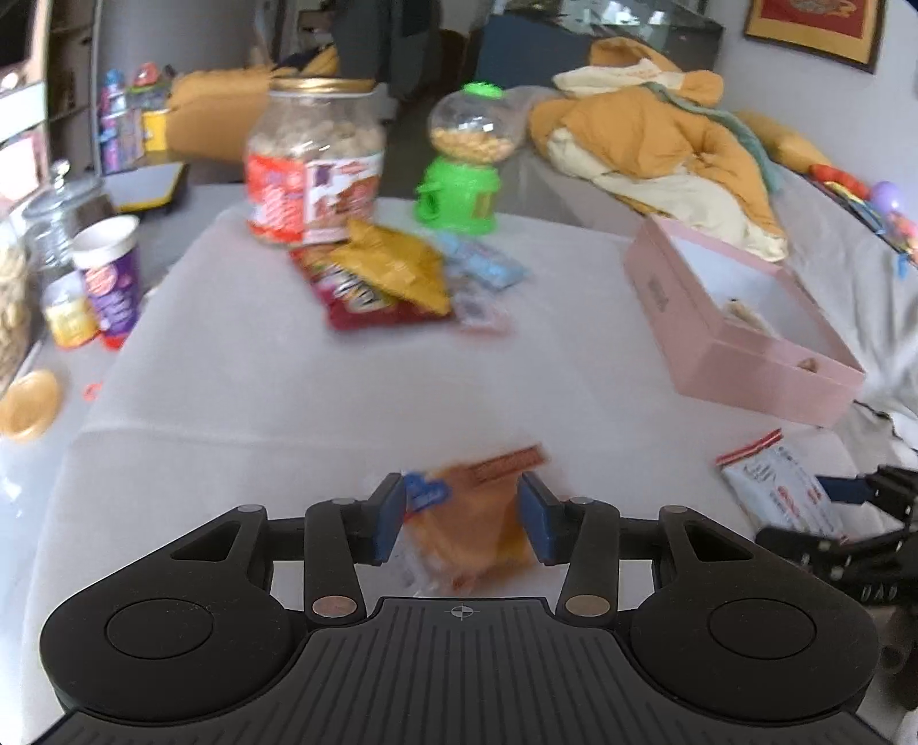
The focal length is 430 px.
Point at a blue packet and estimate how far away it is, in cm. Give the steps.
Location: (492, 267)
Opposite edges: (435, 236), (517, 282)
Span in pixels = sqrt((517 - 435)^2 + (282 - 236)^2) = 94 px
Actual span: about 7.3 cm
Depth = focal length * actual span / span in pixels = 430 * 7.3 / 94 = 33.4 cm
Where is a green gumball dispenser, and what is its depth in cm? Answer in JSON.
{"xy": [476, 130], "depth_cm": 34.4}
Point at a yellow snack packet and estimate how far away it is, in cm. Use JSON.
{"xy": [396, 262], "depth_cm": 26.4}
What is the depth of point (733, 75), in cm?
114.0
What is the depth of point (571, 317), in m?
0.326
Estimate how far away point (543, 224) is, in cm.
47.0
